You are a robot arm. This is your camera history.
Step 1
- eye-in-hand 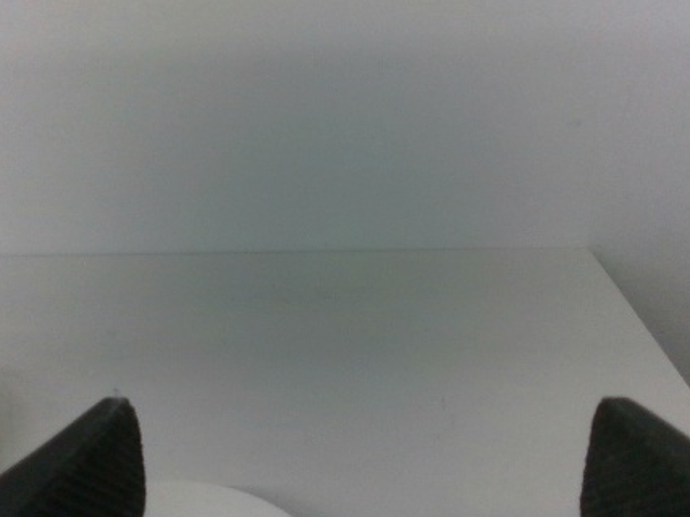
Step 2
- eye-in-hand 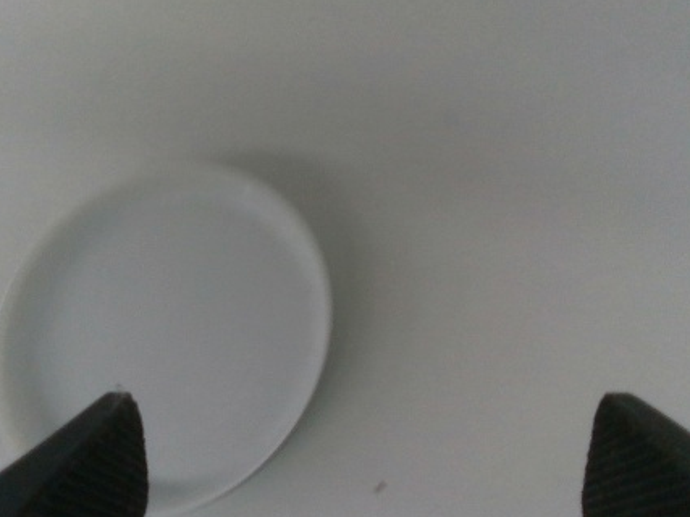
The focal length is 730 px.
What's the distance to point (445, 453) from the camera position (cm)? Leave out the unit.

37.9

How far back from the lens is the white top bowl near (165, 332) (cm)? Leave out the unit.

42.4

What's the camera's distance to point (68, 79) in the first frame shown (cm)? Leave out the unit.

60.3

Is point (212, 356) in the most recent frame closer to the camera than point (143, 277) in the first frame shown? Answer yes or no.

Yes

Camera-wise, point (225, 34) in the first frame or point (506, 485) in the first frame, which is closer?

point (506, 485) in the first frame

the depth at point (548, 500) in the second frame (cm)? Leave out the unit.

36.3

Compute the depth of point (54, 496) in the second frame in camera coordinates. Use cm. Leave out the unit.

8.6

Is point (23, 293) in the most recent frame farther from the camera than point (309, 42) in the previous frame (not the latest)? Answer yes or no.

No

